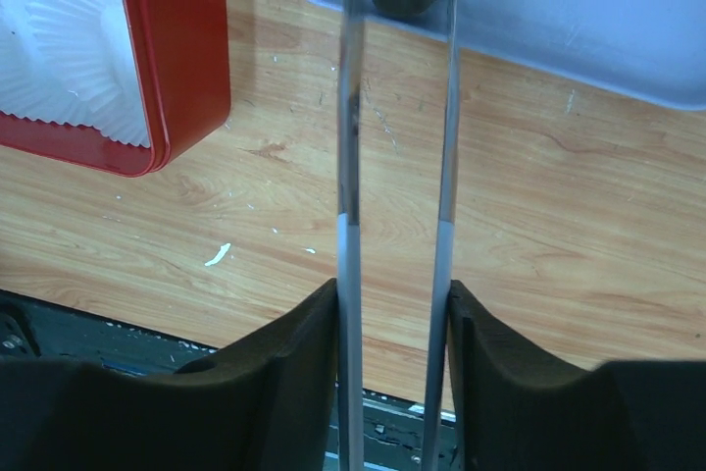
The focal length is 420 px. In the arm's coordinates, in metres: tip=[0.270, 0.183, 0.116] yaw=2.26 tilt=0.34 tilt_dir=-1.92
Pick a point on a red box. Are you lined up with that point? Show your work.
Red box: at (177, 26)
Spot straight below the gripper: (433, 172)
Gap right in the picture ≈ -0.100 m
Gap up in the picture ≈ 0.075 m
Picture right, in the arm's axes = (cos(yaw), sin(yaw)) = (cos(2.26), sin(2.26)) = (-0.636, 0.772)
Picture up, in the arm's axes = (-sin(yaw), cos(yaw)) = (-0.772, -0.636)
Move = gap right * picture right + gap up * picture up = -0.100 * (-0.636, 0.772) + 0.075 * (-0.772, -0.636) = (0.006, -0.125) m
Target = tip + move = (0.270, 0.183) + (0.006, -0.125) = (0.276, 0.058) m
Distance to move = sqrt(0.006^2 + (-0.125)^2) = 0.125 m
Lined up (within 0.02 m)? 0.125 >= 0.02, so no
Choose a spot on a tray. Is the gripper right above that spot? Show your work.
Tray: at (688, 54)
Spot straight below the gripper: (433, 172)
Gap right in the picture ≈ 0.107 m
Gap up in the picture ≈ 0.065 m
Picture right, in the arm's axes = (cos(yaw), sin(yaw)) = (cos(2.26), sin(2.26)) = (-0.636, 0.772)
Picture up, in the arm's axes = (-sin(yaw), cos(yaw)) = (-0.772, -0.636)
Move = gap right * picture right + gap up * picture up = 0.107 * (-0.636, 0.772) + 0.065 * (-0.772, -0.636) = (-0.118, 0.041) m
Target = tip + move = (0.270, 0.183) + (-0.118, 0.041) = (0.152, 0.224) m
Distance to move = sqrt((-0.118)^2 + 0.041^2) = 0.125 m
Lined up (within 0.02 m)? 0.125 >= 0.02, so no
